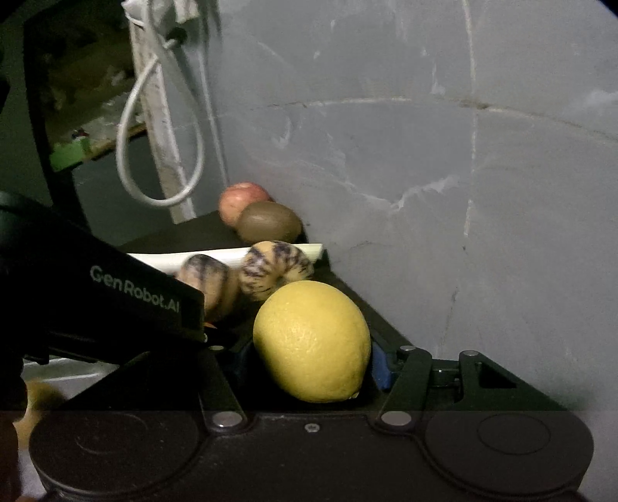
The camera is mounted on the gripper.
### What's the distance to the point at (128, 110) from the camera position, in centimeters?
37.2 cm or so.

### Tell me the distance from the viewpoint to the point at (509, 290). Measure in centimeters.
It's about 10.0 cm away.

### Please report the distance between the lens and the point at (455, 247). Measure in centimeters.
Somewhere near 12.2 cm.

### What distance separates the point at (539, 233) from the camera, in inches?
It's about 3.1 in away.

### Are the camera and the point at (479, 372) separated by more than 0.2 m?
no

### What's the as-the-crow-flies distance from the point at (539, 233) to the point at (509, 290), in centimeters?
About 2.9 cm apart.

